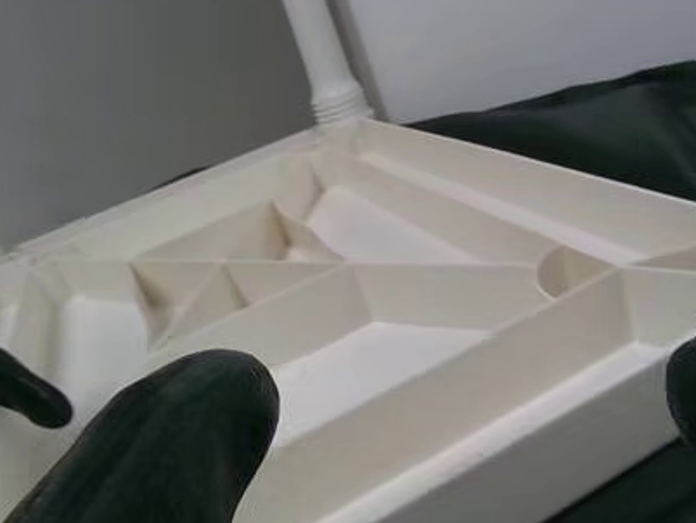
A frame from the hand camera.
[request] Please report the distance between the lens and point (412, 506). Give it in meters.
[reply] 0.184
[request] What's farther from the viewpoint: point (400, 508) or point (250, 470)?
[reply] point (400, 508)
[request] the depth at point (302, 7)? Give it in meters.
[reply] 0.617
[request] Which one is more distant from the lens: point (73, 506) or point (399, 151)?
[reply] point (399, 151)
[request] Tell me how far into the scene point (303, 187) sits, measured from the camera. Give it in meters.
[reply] 0.574
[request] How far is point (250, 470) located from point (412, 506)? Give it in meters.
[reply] 0.102
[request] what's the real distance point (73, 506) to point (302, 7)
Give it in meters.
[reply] 0.603
